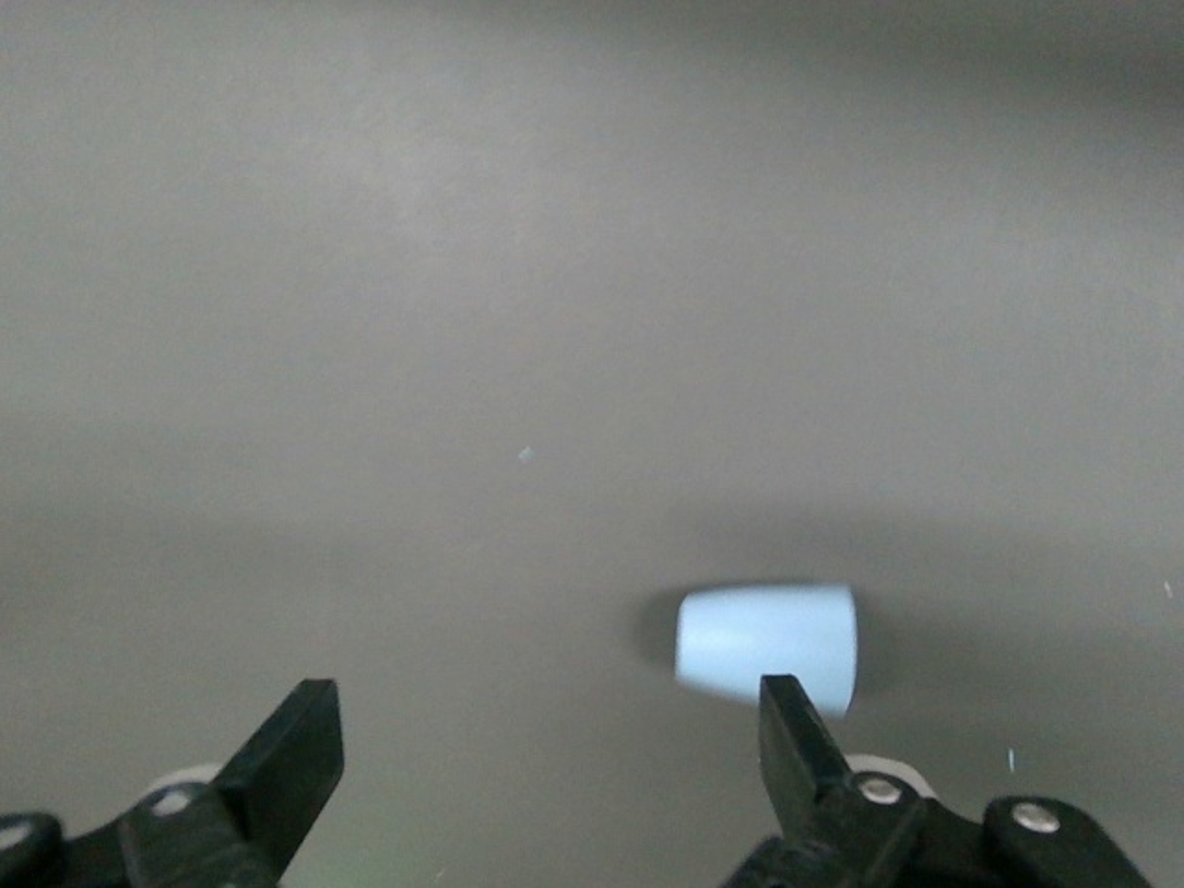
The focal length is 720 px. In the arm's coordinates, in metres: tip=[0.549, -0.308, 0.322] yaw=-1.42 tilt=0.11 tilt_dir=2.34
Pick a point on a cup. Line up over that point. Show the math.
Cup: pixel (766, 648)
Going straight down, the gripper lands at: (625, 469)
Gap right in the image: about 0.090 m
Gap up in the image: about -0.108 m
Image right, in the arm's axes = (cos(yaw), sin(yaw)) = (cos(-1.42), sin(-1.42)) = (0.150, -0.989)
Image up, in the arm's axes = (-sin(yaw), cos(yaw)) = (0.989, 0.150)
Move = gap right * image right + gap up * image up = 0.090 * (0.150, -0.989) + (-0.108) * (0.989, 0.150) = (-0.093, -0.105) m
Goal = tip + move = (0.549, -0.308) + (-0.093, -0.105) = (0.456, -0.413) m
Distance to move = sqrt((-0.093)^2 + (-0.105)^2) = 0.140 m
Lined up before the move (within 0.02 m)? 0.140 >= 0.02, so no
